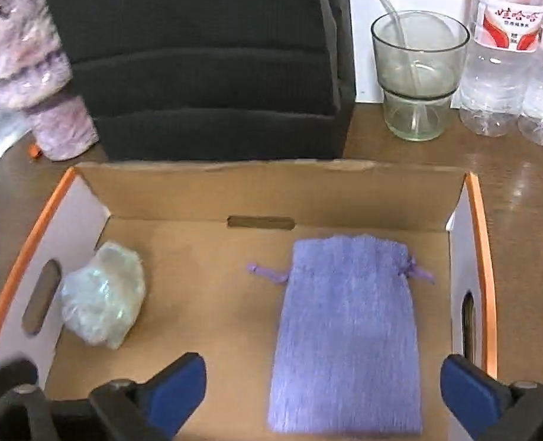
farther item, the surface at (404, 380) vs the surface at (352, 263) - The surface at (352, 263)
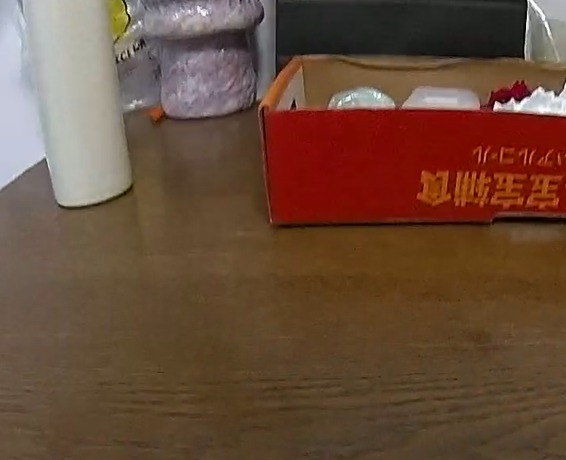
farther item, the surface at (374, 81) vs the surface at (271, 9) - The surface at (271, 9)
